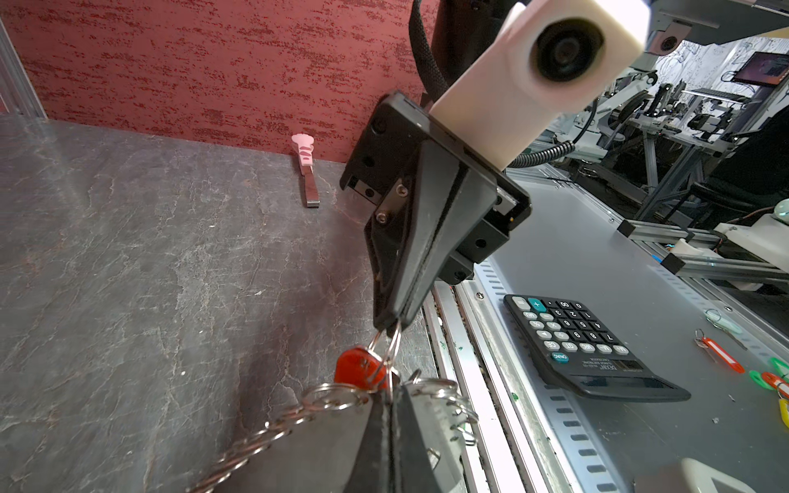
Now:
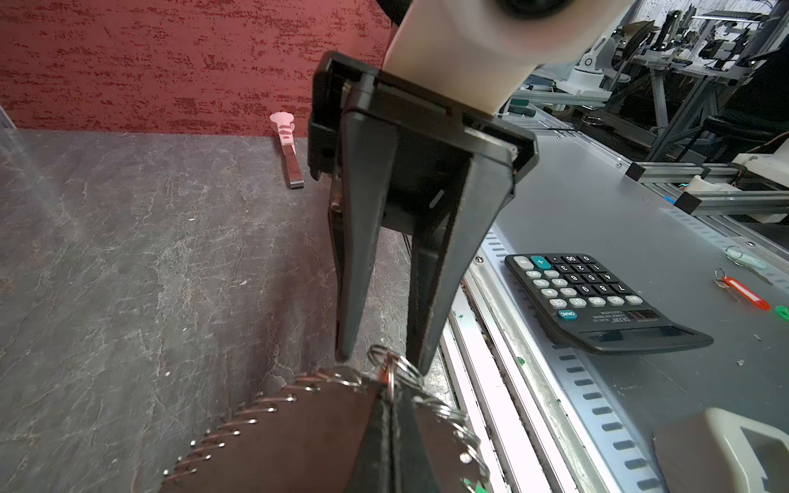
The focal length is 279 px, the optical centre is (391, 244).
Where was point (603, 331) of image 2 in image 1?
[592, 376]
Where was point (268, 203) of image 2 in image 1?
[285, 219]
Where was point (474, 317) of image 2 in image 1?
[472, 350]
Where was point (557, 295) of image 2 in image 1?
[551, 337]
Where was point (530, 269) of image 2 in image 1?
[527, 310]
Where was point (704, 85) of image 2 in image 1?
[691, 153]
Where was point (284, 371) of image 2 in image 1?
[293, 382]
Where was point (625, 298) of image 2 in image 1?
[613, 348]
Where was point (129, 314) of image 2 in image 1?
[149, 311]
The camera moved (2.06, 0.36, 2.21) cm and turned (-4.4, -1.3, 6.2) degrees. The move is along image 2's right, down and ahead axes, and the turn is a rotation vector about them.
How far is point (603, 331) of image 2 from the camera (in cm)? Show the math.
Match in image 1: (592, 376)
Lens distortion: small
With the camera's turn undone = (592, 376) rotated by (4.4, 1.3, -6.2) degrees = (607, 330)
Disparity in x = 607 - 603 = 4 px, too small to triangulate
Depth ~ 24.6 cm
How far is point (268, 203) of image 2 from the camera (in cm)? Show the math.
Match in image 1: (285, 219)
Lens distortion: small
With the camera's turn undone = (285, 219) rotated by (4.4, 1.3, -6.2) degrees = (288, 209)
Disparity in x = 288 - 268 = 20 px
Pixels from centre = 288 - 391 = -103 px
Depth = (focal length * move right - pixels from centre * move ahead) / disparity = (279 * 2.06 - (-103) * 2.21) / 20 = (574.74 - (-227.63)) / 20 = 802.37 / 20 = 40.1 cm
